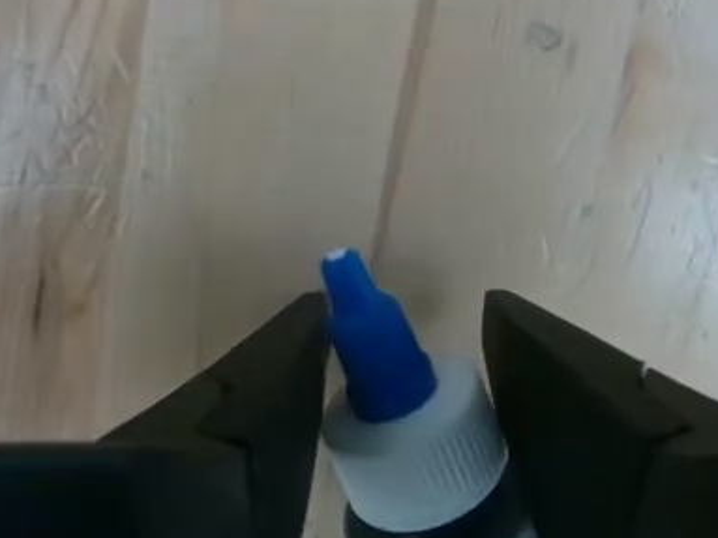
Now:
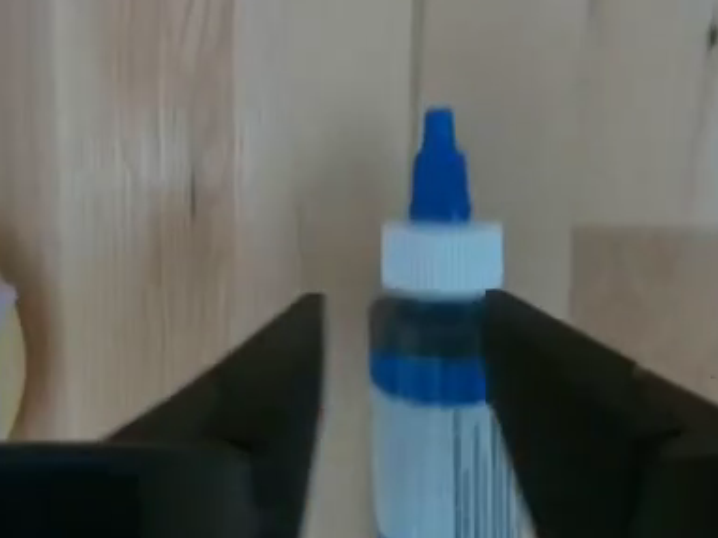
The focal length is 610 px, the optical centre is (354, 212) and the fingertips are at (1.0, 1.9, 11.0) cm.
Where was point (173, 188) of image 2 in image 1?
[6, 286]
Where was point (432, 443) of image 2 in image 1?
out of view
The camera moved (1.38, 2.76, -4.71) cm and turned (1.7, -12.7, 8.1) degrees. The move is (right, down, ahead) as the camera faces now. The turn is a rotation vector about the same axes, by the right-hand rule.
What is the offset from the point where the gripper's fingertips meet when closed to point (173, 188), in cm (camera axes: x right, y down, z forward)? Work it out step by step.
Same point in image 1: (6, 286)
Lens distortion: small
Corrected for the turn = (6, 286) rotated by (-1.7, 12.7, -8.1) degrees = (179, 332)
Disparity in y = 332 − 188 = 144 px
Pixels from centre = 332 − 212 = 120 px
Depth = (focal length × move down − pixels from centre × move ahead) ÷ disparity = (610 × 2.76 − 120 × (-4.71)) ÷ 144 = (1683.6 − (-565.2)) ÷ 144 = 2248.8 ÷ 144 = 15.6 cm
Right of the camera = (x − centre x) × depth ÷ focal length = (173 − 354) × 15.6 ÷ 610 = -4.6 cm
Down from the camera = (y − centre y) × depth ÷ focal length = (188 − 212) × 15.6 ÷ 610 = -0.6 cm
From the fingertips = (right, down, depth) − fingertips = (-4.6, -0.6, 15.6) − (1.0, 1.9, 11.0) = (-5.6, -2.5, 4.6) cm
Between the fingers? no
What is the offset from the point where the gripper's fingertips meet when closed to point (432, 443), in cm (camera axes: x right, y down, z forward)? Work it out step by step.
Same point in image 1: out of view, so can't triangulate
Estimated depth ≈ 12.2 cm
Right of the camera = (x − centre x) × depth ÷ focal length = (432 − 354) × 12.2 ÷ 610 = 1.6 cm
Down from the camera = (y − centre y) × depth ÷ focal length = (443 − 212) × 12.2 ÷ 610 = 4.6 cm
From the fingertips = (right, down, depth) − fingertips = (1.6, 4.6, 12.2) − (1.0, 1.9, 11.0) = (0.6, 2.7, 1.2) cm
Between the fingers? no
